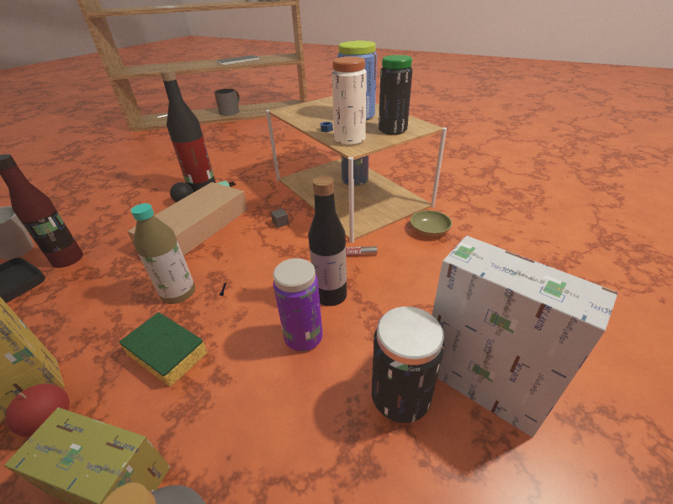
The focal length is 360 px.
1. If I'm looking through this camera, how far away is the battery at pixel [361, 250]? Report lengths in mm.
Around 727 mm.
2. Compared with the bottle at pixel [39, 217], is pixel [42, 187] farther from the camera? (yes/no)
Yes.
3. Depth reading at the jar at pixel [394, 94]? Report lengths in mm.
Around 683 mm.
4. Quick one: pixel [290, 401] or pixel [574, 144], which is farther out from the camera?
Pixel [574, 144].
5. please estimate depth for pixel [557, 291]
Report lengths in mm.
Around 354 mm.
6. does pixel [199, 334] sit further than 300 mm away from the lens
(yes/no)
Yes.
